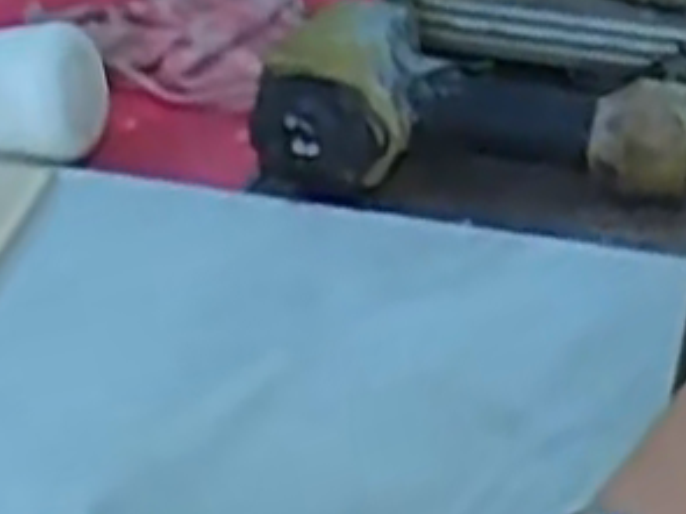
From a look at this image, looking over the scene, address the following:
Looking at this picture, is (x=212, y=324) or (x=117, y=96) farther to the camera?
(x=117, y=96)

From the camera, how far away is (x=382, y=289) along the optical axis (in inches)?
24.77

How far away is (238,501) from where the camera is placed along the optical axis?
0.55 meters

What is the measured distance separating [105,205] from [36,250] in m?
0.04

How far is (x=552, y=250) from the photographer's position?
0.65 meters

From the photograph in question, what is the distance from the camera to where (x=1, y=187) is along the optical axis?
0.70 metres

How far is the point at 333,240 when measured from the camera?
65.7cm

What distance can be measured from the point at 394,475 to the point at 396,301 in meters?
0.10

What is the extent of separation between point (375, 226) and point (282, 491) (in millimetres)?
157

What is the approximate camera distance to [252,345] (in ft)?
1.99

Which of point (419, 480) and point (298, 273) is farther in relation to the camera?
point (298, 273)

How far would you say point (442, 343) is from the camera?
603mm

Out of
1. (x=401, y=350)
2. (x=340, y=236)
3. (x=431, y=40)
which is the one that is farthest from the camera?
(x=431, y=40)

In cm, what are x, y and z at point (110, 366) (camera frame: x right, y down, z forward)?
(-8.8, 4.2, 60.1)

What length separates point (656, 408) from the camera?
22.26 inches

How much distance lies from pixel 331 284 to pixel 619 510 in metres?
0.25

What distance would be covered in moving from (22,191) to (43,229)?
0.03m

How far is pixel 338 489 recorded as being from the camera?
0.54 meters

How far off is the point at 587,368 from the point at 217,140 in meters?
0.26

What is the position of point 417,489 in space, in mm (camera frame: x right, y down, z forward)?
(26, 81, 540)

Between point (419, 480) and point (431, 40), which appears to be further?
point (431, 40)

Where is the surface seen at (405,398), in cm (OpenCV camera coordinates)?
(2.4, 5.3, 57.9)

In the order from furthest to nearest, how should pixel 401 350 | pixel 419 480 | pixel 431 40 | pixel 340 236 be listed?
pixel 431 40, pixel 340 236, pixel 401 350, pixel 419 480
